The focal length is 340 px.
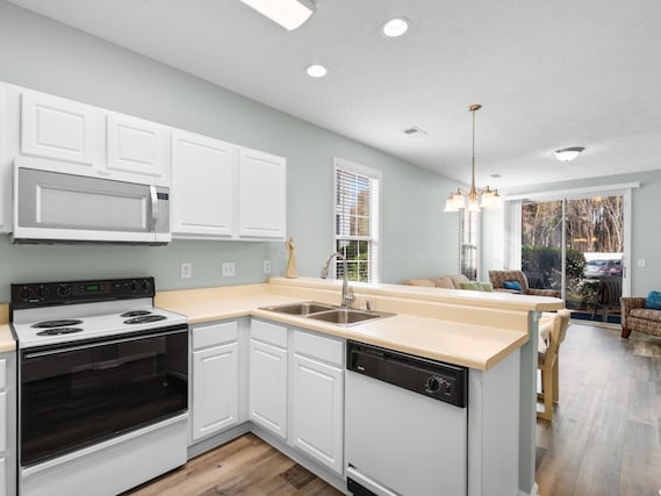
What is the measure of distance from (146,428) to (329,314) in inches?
49.8

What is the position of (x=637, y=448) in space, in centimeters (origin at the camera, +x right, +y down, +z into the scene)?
(201, 132, 233)

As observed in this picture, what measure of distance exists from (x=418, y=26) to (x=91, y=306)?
2.65 meters

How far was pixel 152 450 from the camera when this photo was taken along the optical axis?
1857 millimetres

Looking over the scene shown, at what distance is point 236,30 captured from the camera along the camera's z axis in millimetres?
2157

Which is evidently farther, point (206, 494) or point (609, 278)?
point (609, 278)

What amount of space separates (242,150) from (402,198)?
313 cm

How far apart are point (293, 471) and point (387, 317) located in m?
1.07

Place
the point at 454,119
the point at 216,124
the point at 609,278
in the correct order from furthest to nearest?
the point at 609,278, the point at 454,119, the point at 216,124

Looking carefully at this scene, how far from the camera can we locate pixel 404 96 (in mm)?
3102

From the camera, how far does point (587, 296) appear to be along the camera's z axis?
6.66m

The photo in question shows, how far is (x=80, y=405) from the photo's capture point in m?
1.57

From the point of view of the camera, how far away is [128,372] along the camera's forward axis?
1.72 m

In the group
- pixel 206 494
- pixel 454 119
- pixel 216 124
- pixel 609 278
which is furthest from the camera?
pixel 609 278

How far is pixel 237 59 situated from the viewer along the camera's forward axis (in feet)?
8.14

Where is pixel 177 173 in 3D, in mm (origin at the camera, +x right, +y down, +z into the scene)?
(-1031, -498, 2245)

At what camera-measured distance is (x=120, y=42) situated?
2.27 metres

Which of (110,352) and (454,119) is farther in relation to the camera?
(454,119)

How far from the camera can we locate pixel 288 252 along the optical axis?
3448 millimetres

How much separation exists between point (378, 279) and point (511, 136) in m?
2.38

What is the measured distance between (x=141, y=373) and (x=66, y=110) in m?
1.46

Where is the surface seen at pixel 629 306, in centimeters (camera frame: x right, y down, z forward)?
(438, 85, 520)

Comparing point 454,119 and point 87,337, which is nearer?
point 87,337
